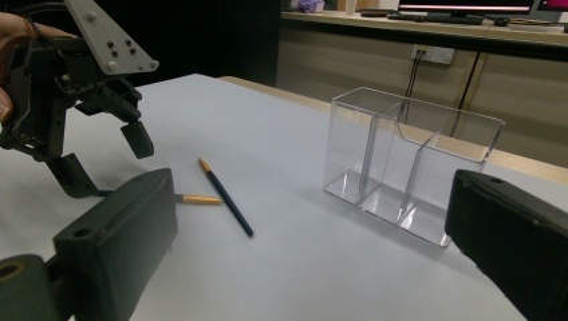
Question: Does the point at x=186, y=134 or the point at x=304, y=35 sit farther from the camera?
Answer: the point at x=304, y=35

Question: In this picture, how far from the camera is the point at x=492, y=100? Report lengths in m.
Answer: 1.26 m

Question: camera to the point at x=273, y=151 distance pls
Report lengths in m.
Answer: 0.38 m

